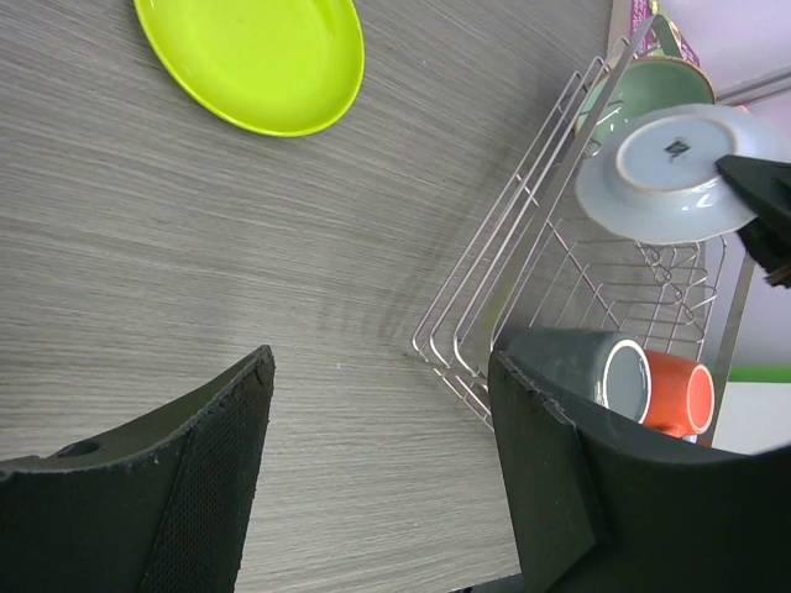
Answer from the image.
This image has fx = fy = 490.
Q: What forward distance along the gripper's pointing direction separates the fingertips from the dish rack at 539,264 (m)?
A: 0.255 m
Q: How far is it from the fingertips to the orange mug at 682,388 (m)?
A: 0.338 m
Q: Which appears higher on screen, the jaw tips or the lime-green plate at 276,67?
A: the lime-green plate at 276,67
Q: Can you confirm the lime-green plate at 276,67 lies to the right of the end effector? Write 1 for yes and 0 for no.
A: 0
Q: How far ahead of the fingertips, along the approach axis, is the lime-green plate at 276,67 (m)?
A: 0.245 m
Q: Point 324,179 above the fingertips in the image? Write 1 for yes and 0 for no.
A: 1
